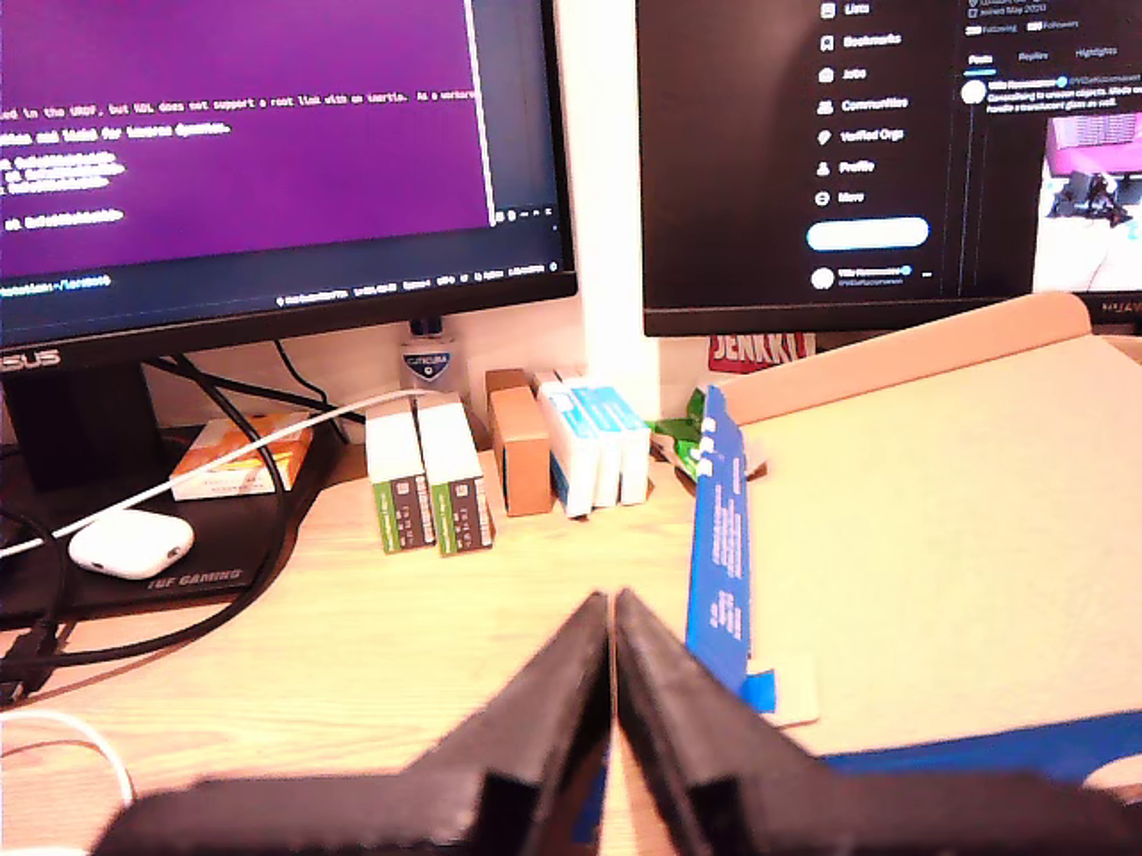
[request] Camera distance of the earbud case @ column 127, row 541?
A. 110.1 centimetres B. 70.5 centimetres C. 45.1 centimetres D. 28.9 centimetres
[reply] C
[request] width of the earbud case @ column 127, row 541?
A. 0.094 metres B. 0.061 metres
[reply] B
